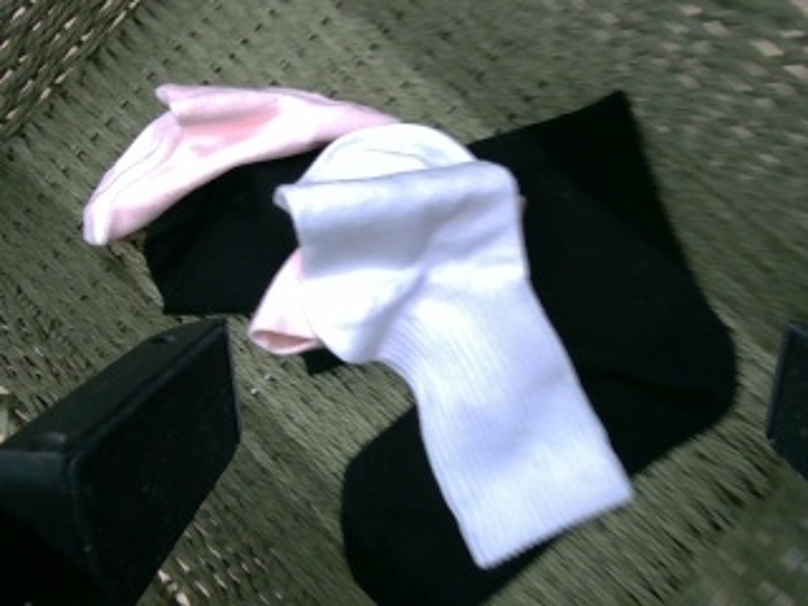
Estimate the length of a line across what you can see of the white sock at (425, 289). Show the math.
True span ≈ 18.2 cm
Opposite edges: (365, 129), (524, 549)
Span in pixels = √((524 - 365)² + (549 - 129)²) = 449 px
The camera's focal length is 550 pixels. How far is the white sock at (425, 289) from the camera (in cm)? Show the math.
Depth = focal length · true span / span in pixels = 550 · 18.2 / 449 = 22.3 cm
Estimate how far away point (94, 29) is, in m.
0.267
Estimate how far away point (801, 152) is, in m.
0.181
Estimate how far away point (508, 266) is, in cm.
21.0
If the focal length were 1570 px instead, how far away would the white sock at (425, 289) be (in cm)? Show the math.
Depth = focal length · true span / span in pixels = 1570 · 18.2 / 449 = 63.6 cm
